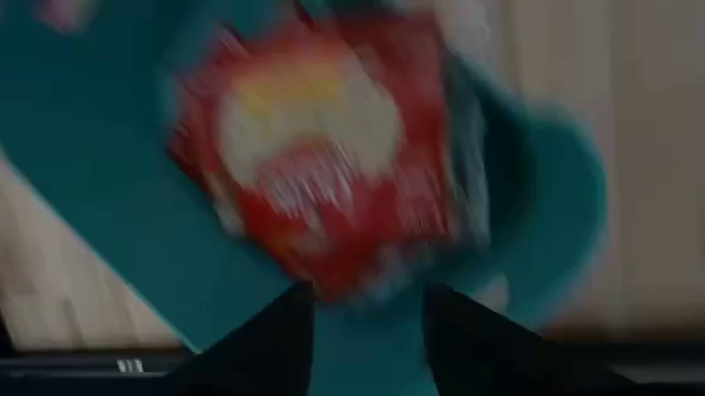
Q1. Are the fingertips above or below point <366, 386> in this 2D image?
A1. Above

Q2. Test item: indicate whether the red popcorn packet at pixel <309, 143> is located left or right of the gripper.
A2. Left

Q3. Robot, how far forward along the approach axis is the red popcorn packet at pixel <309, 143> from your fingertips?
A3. 11.2 centimeters

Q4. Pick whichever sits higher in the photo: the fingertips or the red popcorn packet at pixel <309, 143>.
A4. The red popcorn packet at pixel <309, 143>

